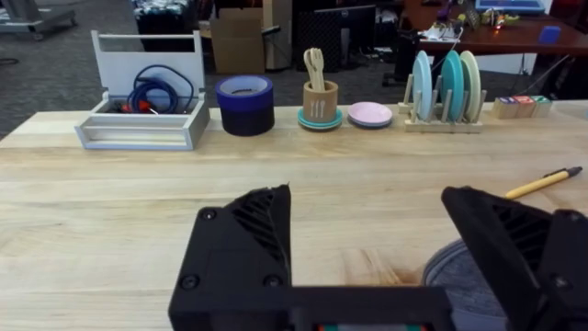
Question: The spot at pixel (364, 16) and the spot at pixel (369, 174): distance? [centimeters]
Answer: 311.7cm

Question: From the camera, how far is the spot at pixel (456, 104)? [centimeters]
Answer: 53.3cm

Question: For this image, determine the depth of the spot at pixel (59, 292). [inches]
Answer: 13.2in

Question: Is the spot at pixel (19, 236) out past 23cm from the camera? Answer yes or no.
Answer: yes

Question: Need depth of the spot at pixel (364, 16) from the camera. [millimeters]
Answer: 3176mm

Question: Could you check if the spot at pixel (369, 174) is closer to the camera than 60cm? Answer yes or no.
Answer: yes

